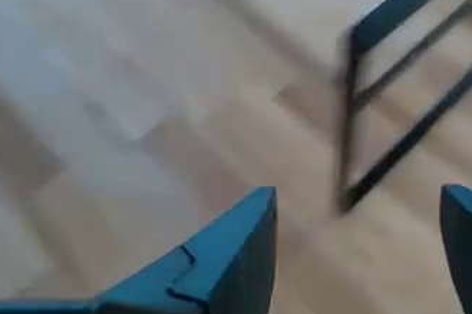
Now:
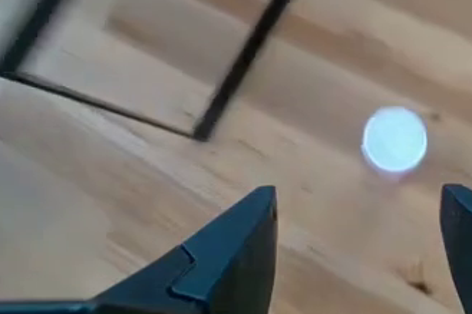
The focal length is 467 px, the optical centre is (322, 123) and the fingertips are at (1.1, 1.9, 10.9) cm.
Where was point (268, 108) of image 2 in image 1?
[406, 203]
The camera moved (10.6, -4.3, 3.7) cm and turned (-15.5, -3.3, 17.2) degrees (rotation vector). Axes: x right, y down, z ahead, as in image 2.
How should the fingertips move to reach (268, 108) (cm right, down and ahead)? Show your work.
In image 1: (406, 203)
Lens distortion: small
Corrected for the turn = (406, 203) rotated by (15.5, 3.3, -17.2) degrees = (435, 45)
Shift in x = 435 - 268 = 167 px
Pixels from centre = 435 - 322 = 113 px
Depth = (focal length * move right - pixels from centre * move ahead) / shift = (467 * 10.6 - 113 * 3.7) / 167 = (4950.2 - 418.1) / 167 = 4532.1 / 167 = 27.1 cm
Right of the camera = (x - centre x) * depth / focal length = (268 - 322) * 27.1 / 467 = -3.1 cm
Down from the camera = (y - centre y) * depth / focal length = (108 - 123) * 27.1 / 467 = -0.9 cm
Offset = (right, down, depth) - fingertips = (-3.1, -0.9, 27.1) - (1.1, 1.9, 10.9) = (-4.2, -2.8, 16.2) cm
Would the fingertips close on that exact spot? no
